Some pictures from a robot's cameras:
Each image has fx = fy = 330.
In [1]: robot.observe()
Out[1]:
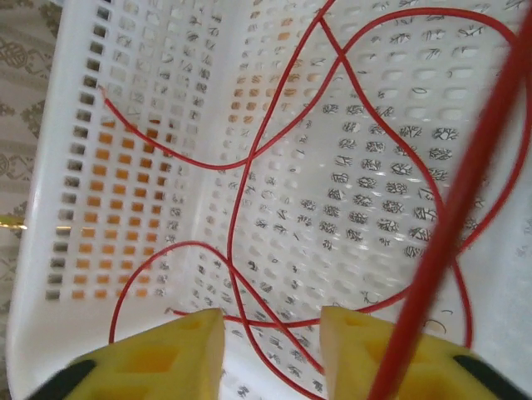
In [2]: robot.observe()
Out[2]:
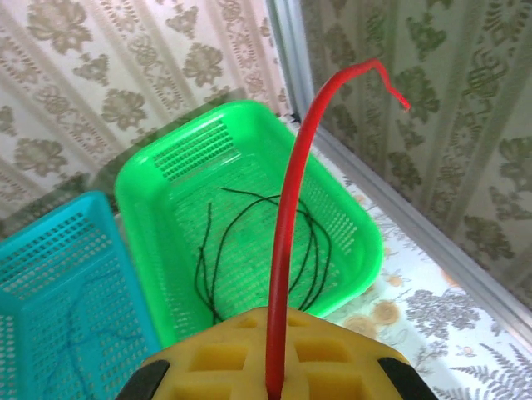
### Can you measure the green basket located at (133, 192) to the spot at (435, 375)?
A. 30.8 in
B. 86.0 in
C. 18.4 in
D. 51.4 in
C.

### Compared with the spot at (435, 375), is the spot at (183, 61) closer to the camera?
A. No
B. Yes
A.

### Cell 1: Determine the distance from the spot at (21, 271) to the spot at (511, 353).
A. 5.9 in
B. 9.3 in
B.

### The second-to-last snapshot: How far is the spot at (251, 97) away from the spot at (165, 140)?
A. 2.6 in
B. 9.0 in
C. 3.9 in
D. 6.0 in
A.

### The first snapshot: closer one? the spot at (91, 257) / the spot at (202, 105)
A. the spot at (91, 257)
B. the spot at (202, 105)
A.

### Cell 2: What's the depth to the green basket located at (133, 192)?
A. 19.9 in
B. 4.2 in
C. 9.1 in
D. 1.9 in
A.

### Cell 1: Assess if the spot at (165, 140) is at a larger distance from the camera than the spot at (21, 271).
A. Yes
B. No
A.

